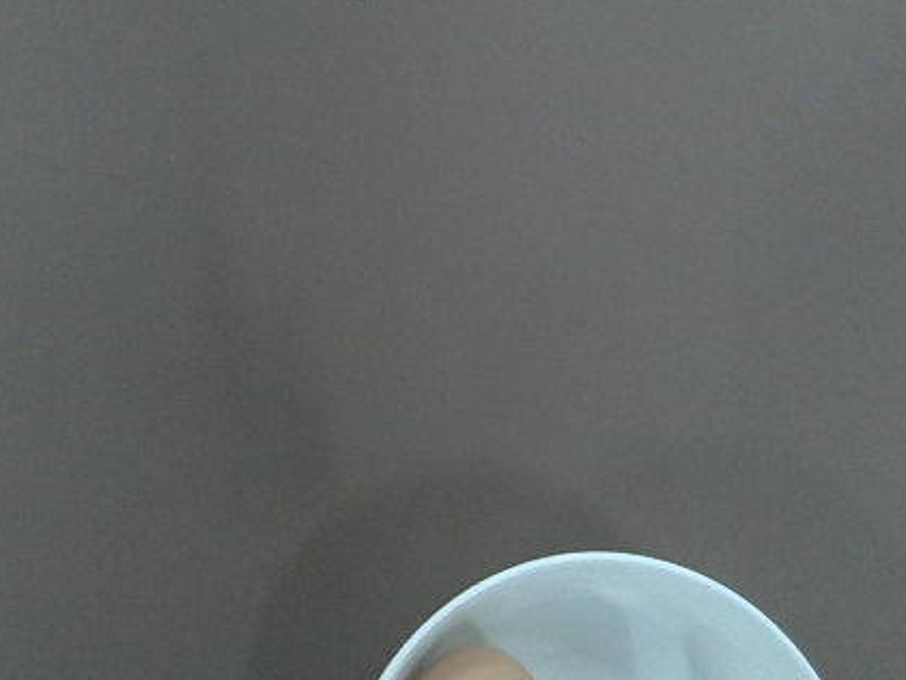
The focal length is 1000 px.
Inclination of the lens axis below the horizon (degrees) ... 83
